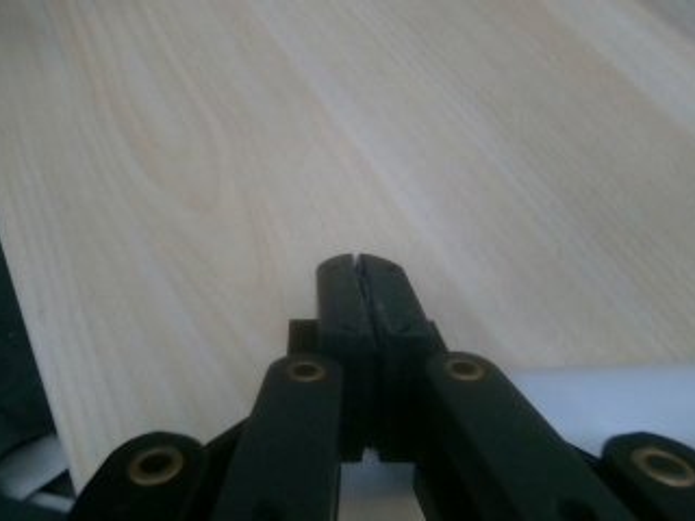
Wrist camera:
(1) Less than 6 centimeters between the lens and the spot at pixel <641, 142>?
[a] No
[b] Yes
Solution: a
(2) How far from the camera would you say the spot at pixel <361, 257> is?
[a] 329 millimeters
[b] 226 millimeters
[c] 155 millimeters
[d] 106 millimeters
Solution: d
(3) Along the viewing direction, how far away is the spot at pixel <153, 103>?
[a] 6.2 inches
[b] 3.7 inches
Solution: a
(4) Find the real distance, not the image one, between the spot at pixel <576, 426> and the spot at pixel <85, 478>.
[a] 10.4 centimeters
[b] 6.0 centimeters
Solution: a
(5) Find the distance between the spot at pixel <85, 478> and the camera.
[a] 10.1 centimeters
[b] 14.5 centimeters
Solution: a
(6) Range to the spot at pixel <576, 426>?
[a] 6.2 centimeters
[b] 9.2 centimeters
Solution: b
